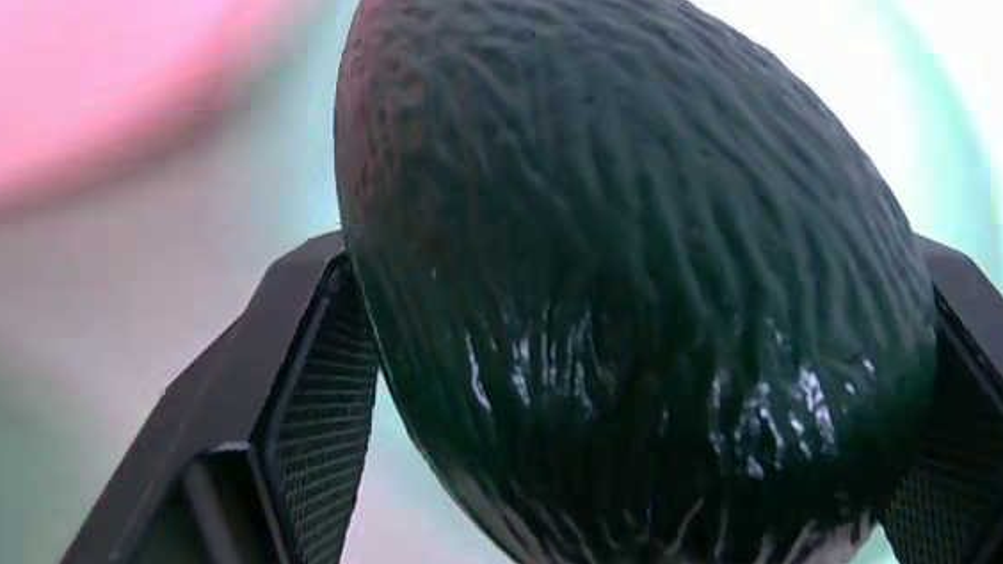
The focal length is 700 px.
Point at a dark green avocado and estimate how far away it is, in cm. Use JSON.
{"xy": [625, 269], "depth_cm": 5.5}
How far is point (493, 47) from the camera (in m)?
0.07
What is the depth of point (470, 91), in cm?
6.5
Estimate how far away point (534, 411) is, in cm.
5.7
